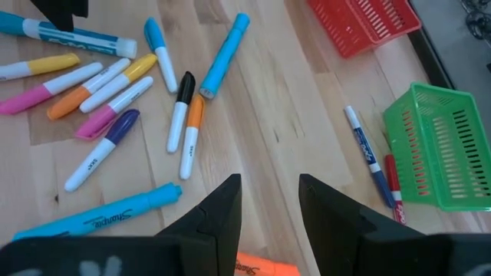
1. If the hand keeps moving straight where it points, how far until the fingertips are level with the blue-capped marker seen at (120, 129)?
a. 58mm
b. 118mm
b
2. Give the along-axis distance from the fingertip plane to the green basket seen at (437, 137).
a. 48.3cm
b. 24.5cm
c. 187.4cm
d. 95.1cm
b
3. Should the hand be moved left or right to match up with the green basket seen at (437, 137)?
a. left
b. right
b
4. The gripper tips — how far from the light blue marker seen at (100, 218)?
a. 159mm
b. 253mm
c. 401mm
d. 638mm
a
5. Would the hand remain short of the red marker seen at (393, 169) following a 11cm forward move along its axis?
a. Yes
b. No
a
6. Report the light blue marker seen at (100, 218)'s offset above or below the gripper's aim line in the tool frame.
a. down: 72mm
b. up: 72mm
a
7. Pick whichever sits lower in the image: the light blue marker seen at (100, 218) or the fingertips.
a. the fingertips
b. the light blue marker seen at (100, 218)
b
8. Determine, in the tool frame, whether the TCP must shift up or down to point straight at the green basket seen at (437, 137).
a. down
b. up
a
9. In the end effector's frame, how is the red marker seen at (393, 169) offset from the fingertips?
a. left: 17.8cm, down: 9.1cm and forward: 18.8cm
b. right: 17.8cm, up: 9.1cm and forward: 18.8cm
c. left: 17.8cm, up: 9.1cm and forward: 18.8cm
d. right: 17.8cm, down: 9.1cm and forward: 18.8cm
d
